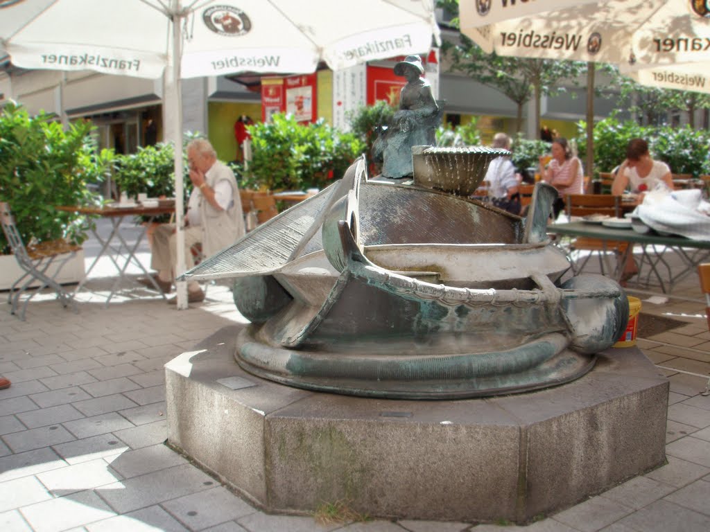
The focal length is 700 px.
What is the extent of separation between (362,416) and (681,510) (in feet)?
4.24

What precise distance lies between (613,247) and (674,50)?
2015mm

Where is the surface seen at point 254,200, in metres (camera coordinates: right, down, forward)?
(-1.10, -0.71, 7.55)

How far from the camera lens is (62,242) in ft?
23.1

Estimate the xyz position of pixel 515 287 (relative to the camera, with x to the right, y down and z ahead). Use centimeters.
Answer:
(70, 10, 304)

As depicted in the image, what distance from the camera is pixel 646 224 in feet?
17.6

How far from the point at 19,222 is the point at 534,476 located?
20.0 feet

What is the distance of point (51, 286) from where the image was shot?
666cm

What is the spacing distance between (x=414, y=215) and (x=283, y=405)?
109 cm

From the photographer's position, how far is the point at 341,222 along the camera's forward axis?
8.11ft

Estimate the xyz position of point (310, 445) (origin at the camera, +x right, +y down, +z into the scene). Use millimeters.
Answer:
(-163, 668, 2584)

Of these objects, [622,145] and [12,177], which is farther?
[622,145]

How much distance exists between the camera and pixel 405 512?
2.59 m

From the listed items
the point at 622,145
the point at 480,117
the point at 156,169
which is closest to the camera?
the point at 156,169

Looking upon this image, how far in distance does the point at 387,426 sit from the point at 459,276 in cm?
72

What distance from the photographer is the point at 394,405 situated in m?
2.69

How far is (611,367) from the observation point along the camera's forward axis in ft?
10.5

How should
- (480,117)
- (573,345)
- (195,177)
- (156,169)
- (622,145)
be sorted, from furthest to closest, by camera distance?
(480,117) > (622,145) > (156,169) > (195,177) > (573,345)

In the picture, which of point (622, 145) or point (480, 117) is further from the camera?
point (480, 117)

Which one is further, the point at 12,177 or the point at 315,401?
the point at 12,177

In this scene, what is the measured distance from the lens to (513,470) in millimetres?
2525

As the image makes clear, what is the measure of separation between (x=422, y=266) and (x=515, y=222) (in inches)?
34.0

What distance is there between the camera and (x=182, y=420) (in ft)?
10.5
